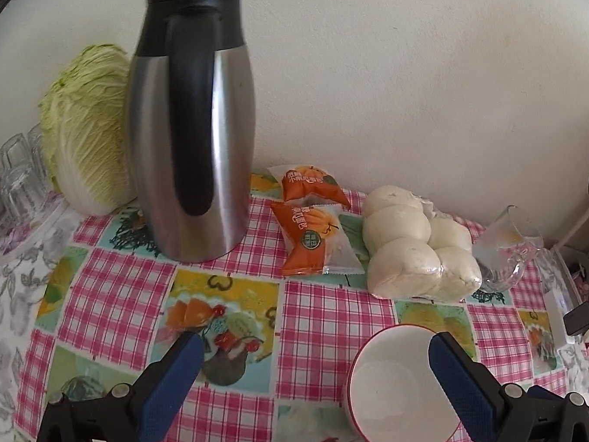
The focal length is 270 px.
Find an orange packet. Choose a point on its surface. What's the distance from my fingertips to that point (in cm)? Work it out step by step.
Where the fingertips would meet: pixel (314, 327), depth ≈ 13.1 cm
Orange packet: pixel (316, 242), depth ≈ 27.2 cm
Ahead = object depth - fingertip depth = 27.2 - 13.1 = 14.1 cm
Right of the fingertips ≈ 0.3 cm
Down from the fingertips ≈ -5.0 cm
Total distance = sqrt(ahead^2 + right^2 + down^2) = sqrt(14.1^2 + 0.3^2 + (-5.0)^2) = 15.0 cm
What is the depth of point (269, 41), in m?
0.25
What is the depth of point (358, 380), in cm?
23.3
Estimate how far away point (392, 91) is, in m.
0.30
